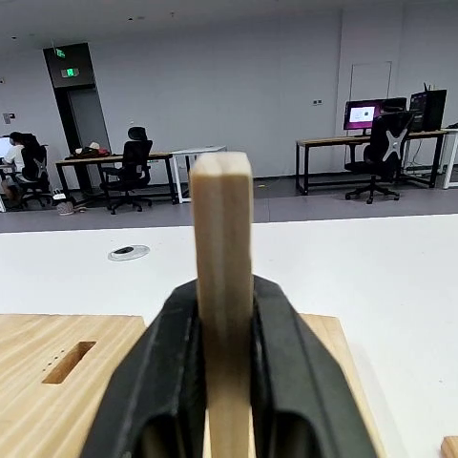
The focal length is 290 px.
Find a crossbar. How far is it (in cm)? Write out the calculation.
Location: (222, 239)
Endpoints: (198, 306), (252, 304)
Span in pixels = sqrt((252 - 198)^2 + (306 - 304)^2) = 54 px
True span ≈ 1.3 cm
Depth = focal length * true span / span in pixels = 290 * 1.3 / 54 = 7.0 cm
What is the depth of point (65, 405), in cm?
12.5
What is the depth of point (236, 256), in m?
0.07
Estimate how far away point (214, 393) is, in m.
0.08
